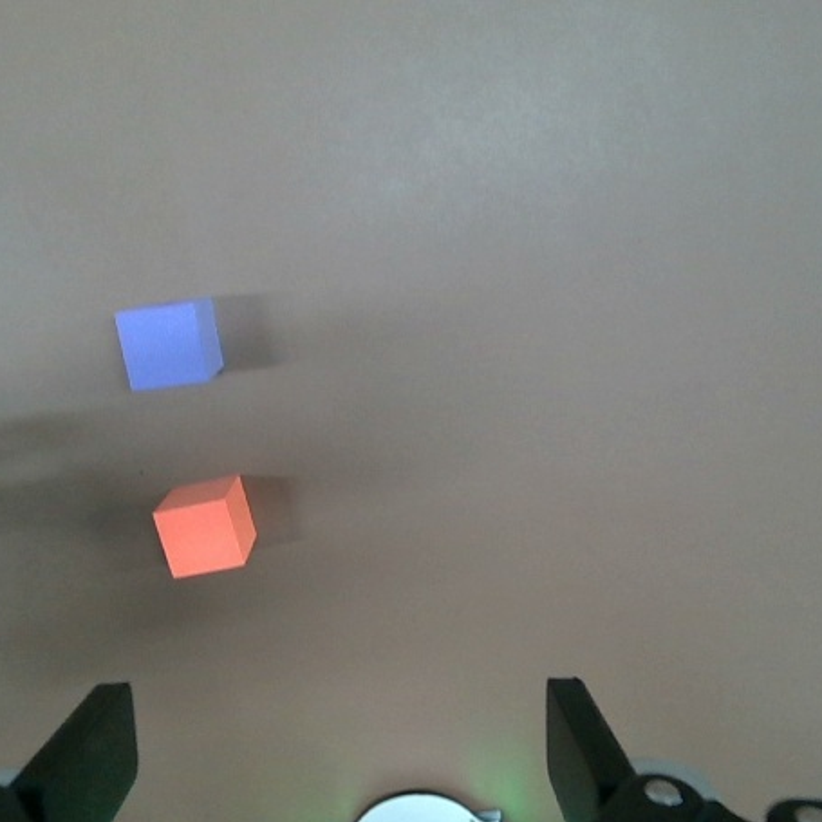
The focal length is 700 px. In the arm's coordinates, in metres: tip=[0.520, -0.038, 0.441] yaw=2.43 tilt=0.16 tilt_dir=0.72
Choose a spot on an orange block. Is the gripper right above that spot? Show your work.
Orange block: at (205, 523)
Spot straight below the gripper: (380, 362)
Error right in the picture ≈ -0.143 m
Error up in the picture ≈ -0.118 m
Picture right, in the arm's axes = (cos(yaw), sin(yaw)) = (cos(2.43), sin(2.43)) = (-0.757, 0.653)
Picture up, in the arm's axes = (-sin(yaw), cos(yaw)) = (-0.653, -0.757)
Move = error right * picture right + error up * picture up = -0.143 * (-0.757, 0.653) + (-0.118) * (-0.653, -0.757) = (0.185, -0.004) m
Goal = tip + move = (0.520, -0.038) + (0.185, -0.004) = (0.705, -0.042) m
Distance to move = sqrt(0.185^2 + (-0.004)^2) = 0.185 m
Lined up (within 0.02 m)? 0.185 >= 0.02, so no
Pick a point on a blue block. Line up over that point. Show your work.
Blue block: at (168, 342)
Spot straight below the gripper: (380, 362)
Error right in the picture ≈ -0.157 m
Error up in the picture ≈ 0.029 m
Picture right, in the arm's axes = (cos(yaw), sin(yaw)) = (cos(2.43), sin(2.43)) = (-0.757, 0.653)
Picture up, in the arm's axes = (-sin(yaw), cos(yaw)) = (-0.653, -0.757)
Move = error right * picture right + error up * picture up = -0.157 * (-0.757, 0.653) + 0.029 * (-0.653, -0.757) = (0.100, -0.124) m
Goal = tip + move = (0.520, -0.038) + (0.100, -0.124) = (0.620, -0.162) m
Distance to move = sqrt(0.100^2 + (-0.124)^2) = 0.159 m
Lined up before the move (within 0.02 m)? 0.159 >= 0.02, so no
